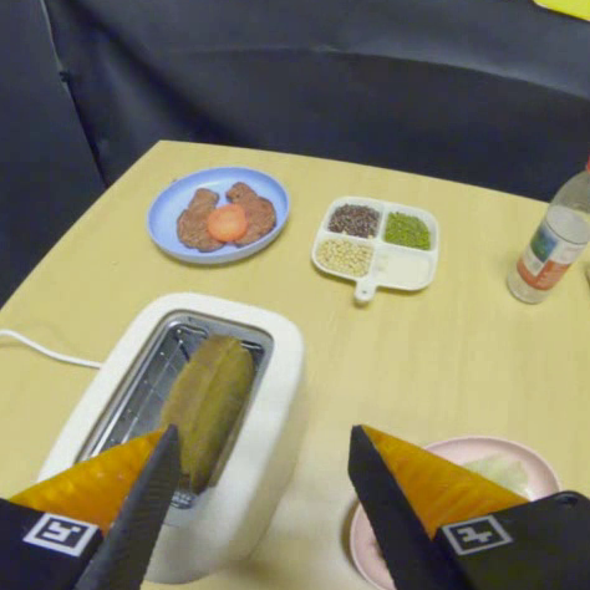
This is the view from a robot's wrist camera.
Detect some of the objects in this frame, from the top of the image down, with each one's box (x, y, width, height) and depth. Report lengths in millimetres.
- blue plate: [148, 167, 142, 98]; 572 mm
- brown meat patty: [227, 182, 49, 64]; 547 mm
- brown meat patty: [177, 188, 46, 65]; 526 mm
- white divided tray: [310, 197, 131, 107]; 478 mm
- white toaster: [39, 293, 267, 291]; 158 mm

